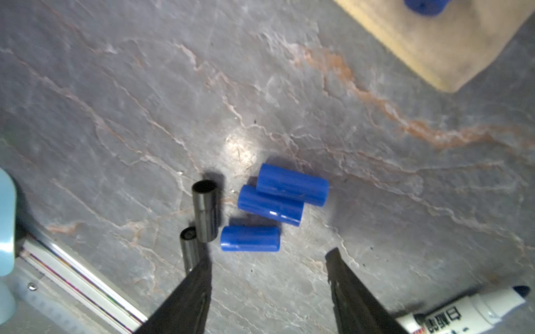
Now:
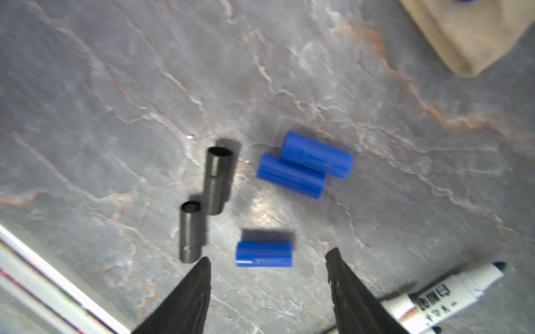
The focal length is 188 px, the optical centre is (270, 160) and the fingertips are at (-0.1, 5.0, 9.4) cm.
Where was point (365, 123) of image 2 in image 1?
[341, 147]
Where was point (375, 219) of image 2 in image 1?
[367, 240]
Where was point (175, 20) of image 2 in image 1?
[150, 75]
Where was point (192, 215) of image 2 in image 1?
[190, 241]
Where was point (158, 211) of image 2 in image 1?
[166, 235]
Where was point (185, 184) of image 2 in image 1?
[184, 212]
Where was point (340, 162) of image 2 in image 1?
[315, 192]
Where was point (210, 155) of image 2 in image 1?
[196, 192]
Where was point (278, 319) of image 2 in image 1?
[286, 329]
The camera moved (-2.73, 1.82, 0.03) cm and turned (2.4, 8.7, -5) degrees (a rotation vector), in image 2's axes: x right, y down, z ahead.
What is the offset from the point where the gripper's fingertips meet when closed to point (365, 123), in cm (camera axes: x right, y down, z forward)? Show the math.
Same point in image 1: (341, 147)
Lens distortion: small
Corrected for the turn = (341, 147) rotated by (-2.4, -8.7, 5) degrees = (310, 160)
Parallax in x = 310 - 365 = -55 px
Pixels from centre = 310 - 270 = 40 px
Depth = (focal length * move right - pixels from centre * move ahead) / parallax = (188 * (-2.73) - 40 * 0.03) / (-55) = (-513.24 - 1.2) / (-55) = -514.44 / (-55) = 9.4 cm
Right of the camera = (x - centre x) * depth / focal length = (365 - 270) * 9.4 / 188 = 4.8 cm
Down from the camera = (y - centre y) * depth / focal length = (123 - 160) * 9.4 / 188 = -1.9 cm
Offset = (right, down, depth) - fingertips = (4.8, -1.9, 9.4) - (-0.1, 5.0, 9.4) = (4.9, -6.9, 0.0) cm
Is that point where the fingertips would close? no
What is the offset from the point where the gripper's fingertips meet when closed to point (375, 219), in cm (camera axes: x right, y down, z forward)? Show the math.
Same point in image 1: (367, 240)
Lens distortion: small
Corrected for the turn = (367, 240) rotated by (-2.4, -8.7, 5) degrees = (328, 251)
Parallax in x = 328 - 375 = -47 px
Pixels from centre = 328 - 270 = 58 px
Depth = (focal length * move right - pixels from centre * move ahead) / parallax = (188 * (-2.73) - 58 * 0.03) / (-47) = (-513.24 - 1.74) / (-47) = -514.98 / (-47) = 11.0 cm
Right of the camera ~ 6.1 cm
Down from the camera ~ 3.2 cm
Offset = (right, down, depth) - fingertips = (6.1, 3.2, 11.0) - (-0.1, 5.0, 9.4) = (6.2, -1.8, 1.6) cm
Is that point where the fingertips would close? no
